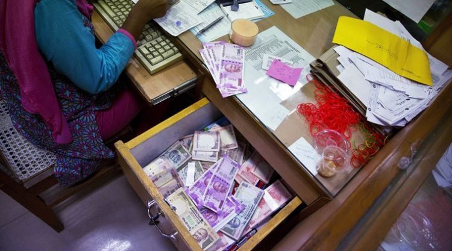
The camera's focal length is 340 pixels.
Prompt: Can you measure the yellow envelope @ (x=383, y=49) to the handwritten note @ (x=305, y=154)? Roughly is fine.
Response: That's roughly 15 inches.

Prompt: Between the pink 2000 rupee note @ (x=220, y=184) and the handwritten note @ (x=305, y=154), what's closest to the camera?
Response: The handwritten note sits closer.

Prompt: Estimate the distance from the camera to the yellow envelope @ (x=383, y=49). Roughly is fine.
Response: 36 inches from the camera.

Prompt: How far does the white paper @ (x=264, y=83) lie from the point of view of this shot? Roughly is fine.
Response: 34 inches or so.

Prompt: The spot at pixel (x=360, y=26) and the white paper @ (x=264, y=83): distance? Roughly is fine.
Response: Just about 13 inches.

